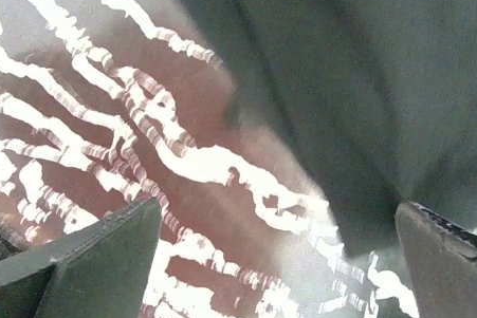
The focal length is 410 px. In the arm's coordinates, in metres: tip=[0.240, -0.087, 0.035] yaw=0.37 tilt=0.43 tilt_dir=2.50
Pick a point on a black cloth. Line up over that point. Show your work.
Black cloth: at (424, 44)
Spot straight below the gripper: (295, 173)
Gap right in the picture ≈ 0.043 m
Gap up in the picture ≈ 0.057 m
Picture right, in the arm's axes = (cos(yaw), sin(yaw)) = (cos(0.37), sin(0.37)) = (0.932, 0.362)
Picture up, in the arm's axes = (-sin(yaw), cos(yaw)) = (-0.362, 0.932)
Move = gap right × picture right + gap up × picture up = 0.043 × (0.932, 0.362) + 0.057 × (-0.362, 0.932) = (0.019, 0.069) m
New position = tip + move = (0.240, -0.087) + (0.019, 0.069) = (0.259, -0.018) m
Length of the move = √(0.019² + 0.069²) = 0.072 m
Lined up before the move (within 0.02 m)? 0.072 ≥ 0.02, so no
